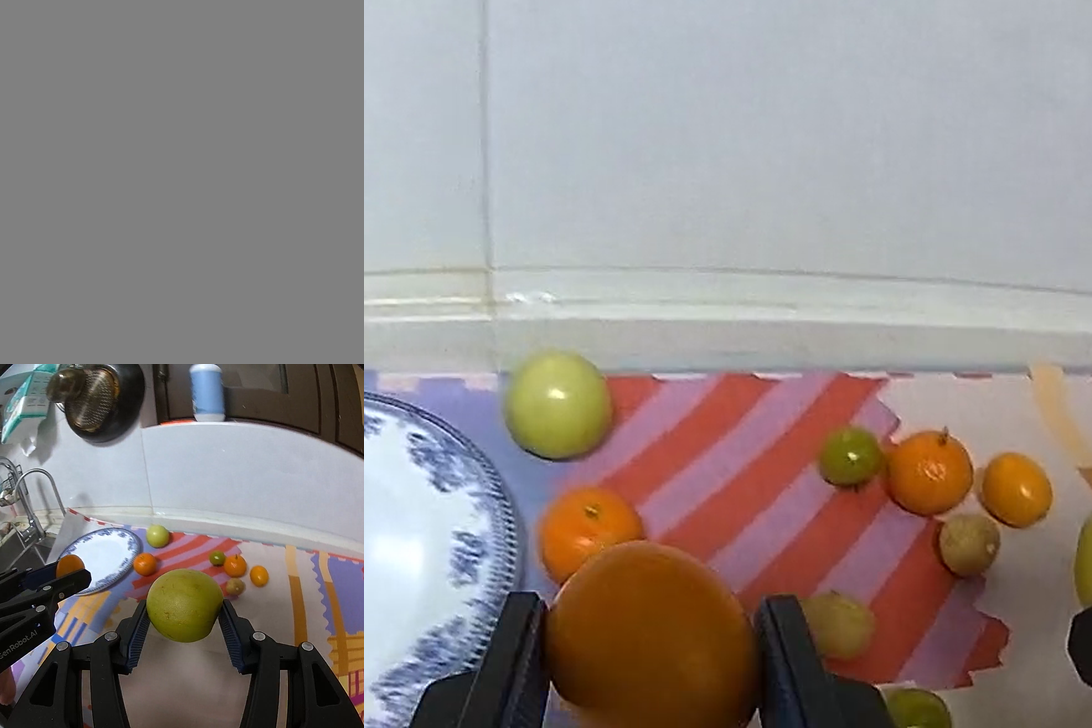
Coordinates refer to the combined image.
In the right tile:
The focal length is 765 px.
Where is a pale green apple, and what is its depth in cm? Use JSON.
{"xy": [558, 402], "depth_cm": 33.1}
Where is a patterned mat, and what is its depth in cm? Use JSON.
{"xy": [785, 474], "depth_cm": 35.1}
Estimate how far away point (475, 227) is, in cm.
35.0
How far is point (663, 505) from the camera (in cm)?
33.1
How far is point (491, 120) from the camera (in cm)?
31.7
